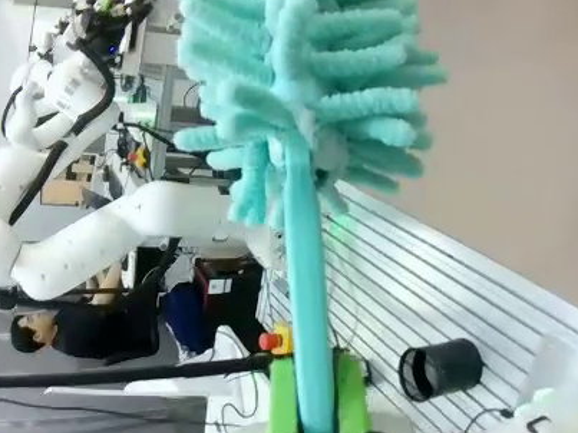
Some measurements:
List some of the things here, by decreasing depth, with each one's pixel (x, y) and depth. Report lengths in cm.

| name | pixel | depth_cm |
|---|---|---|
| red emergency stop button | [270, 341] | 112.8 |
| black cup | [426, 373] | 70.1 |

